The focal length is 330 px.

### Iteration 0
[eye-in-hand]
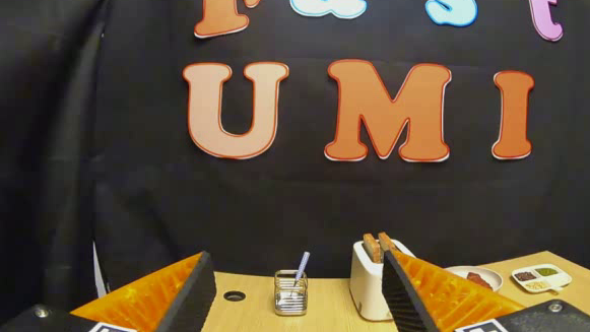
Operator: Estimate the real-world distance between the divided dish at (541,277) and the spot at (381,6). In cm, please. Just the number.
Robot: 101.1

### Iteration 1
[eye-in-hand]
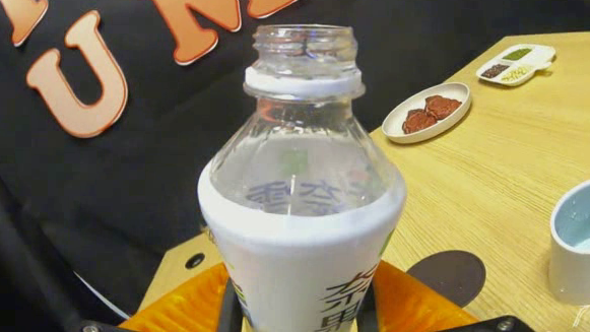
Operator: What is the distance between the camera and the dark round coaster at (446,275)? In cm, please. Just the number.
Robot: 31.9

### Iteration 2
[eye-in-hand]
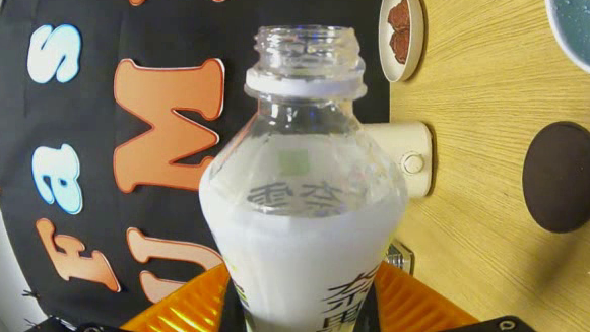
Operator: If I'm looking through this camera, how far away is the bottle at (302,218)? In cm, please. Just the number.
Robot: 7.8
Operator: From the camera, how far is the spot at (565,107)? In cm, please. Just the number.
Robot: 21.2

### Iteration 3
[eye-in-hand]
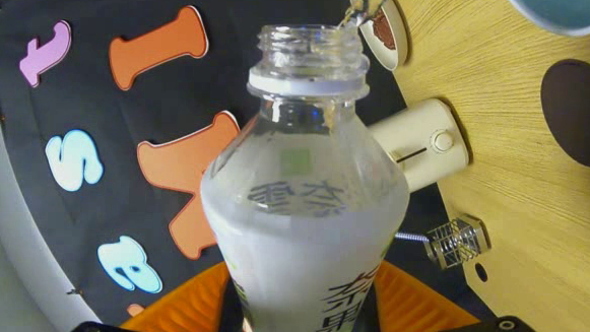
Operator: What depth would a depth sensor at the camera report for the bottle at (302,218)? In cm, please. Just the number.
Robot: 7.8

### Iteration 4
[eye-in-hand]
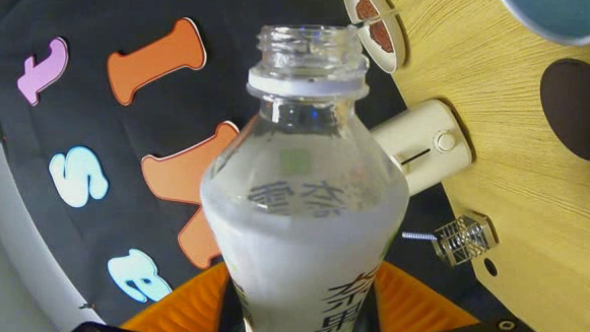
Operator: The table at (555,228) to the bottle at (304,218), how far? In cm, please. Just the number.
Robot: 40.5
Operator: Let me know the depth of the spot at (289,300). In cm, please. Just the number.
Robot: 9.5
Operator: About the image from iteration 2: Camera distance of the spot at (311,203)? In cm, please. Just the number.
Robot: 8.0
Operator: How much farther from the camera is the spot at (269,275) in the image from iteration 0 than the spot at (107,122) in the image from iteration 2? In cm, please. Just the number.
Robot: 13.9

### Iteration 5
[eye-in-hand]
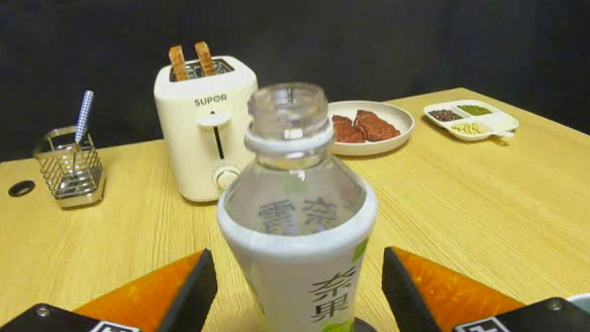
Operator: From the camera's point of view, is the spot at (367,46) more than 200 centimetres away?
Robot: No.
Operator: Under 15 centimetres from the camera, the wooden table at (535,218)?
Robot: No.
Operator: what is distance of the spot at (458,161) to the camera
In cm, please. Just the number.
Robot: 44.0
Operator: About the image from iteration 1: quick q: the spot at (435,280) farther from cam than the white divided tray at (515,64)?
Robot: No.
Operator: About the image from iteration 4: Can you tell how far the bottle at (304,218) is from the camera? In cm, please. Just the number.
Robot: 7.9
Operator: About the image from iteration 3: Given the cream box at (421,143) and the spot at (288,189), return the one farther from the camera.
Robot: cream box at (421,143)
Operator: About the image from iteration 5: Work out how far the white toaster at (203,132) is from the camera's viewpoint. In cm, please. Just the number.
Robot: 33.8
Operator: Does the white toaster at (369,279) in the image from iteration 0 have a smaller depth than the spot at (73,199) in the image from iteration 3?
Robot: Yes.
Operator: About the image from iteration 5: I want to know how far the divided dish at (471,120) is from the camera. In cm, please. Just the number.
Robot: 52.8
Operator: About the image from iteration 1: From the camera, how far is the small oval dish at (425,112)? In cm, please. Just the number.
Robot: 61.6
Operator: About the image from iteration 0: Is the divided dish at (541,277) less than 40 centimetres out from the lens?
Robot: No.
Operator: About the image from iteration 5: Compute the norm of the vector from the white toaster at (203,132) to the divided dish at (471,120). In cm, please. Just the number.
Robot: 45.4
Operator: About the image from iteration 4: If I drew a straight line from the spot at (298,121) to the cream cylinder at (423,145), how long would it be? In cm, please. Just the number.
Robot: 40.1
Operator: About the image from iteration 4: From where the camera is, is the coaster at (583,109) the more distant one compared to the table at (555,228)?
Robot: No.
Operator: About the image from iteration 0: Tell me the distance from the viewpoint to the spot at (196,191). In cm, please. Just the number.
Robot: 89.6
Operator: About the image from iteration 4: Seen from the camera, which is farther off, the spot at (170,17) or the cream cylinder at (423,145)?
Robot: spot at (170,17)
